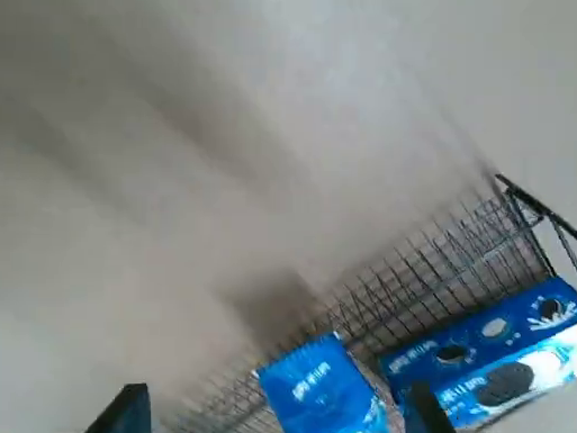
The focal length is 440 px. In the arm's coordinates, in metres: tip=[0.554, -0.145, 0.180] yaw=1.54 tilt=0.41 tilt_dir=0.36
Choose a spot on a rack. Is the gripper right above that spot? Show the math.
Rack: at (477, 253)
Going straight down, the gripper lands at: (253, 194)
Offset right in the picture ≈ 0.181 m
Offset up in the picture ≈ -0.066 m
Picture right, in the arm's axes = (cos(yaw), sin(yaw)) = (cos(1.54), sin(1.54)) = (0.031, 1.000)
Picture up, in the arm's axes = (-sin(yaw), cos(yaw)) = (-1.000, 0.031)
Move = offset right · picture right + offset up · picture up = 0.181 · (0.031, 1.000) + (-0.066) · (-1.000, 0.031) = (0.072, 0.179) m
Target = tip + move = (0.554, -0.145) + (0.072, 0.179) = (0.626, 0.034) m
Distance to move = √(0.072² + 0.179²) = 0.193 m
Lined up (within 0.02 m)? 0.193 ≥ 0.02, so no
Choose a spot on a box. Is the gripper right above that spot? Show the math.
Box: at (542, 337)
Going straight down, the gripper lands at: (253, 194)
Offset right in the picture ≈ 0.211 m
Offset up in the picture ≈ -0.110 m
Picture right, in the arm's axes = (cos(yaw), sin(yaw)) = (cos(1.54), sin(1.54)) = (0.031, 1.000)
Picture up, in the arm's axes = (-sin(yaw), cos(yaw)) = (-1.000, 0.031)
Move = offset right · picture right + offset up · picture up = 0.211 · (0.031, 1.000) + (-0.110) · (-1.000, 0.031) = (0.117, 0.208) m
Target = tip + move = (0.554, -0.145) + (0.117, 0.208) = (0.671, 0.063) m
Distance to move = √(0.117² + 0.208²) = 0.239 m
Lined up (within 0.02 m)? 0.239 ≥ 0.02, so no
